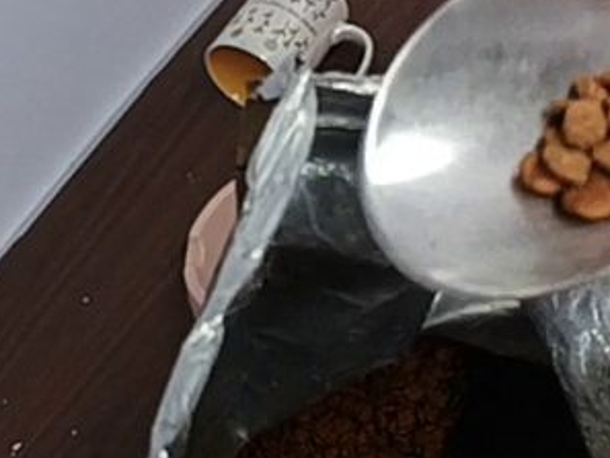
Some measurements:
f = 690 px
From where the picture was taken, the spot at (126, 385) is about 497 mm away.
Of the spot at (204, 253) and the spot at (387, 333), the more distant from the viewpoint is the spot at (204, 253).
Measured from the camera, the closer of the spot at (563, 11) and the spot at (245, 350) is the spot at (563, 11).
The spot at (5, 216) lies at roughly 657 mm from the camera.
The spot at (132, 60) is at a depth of 733 mm.
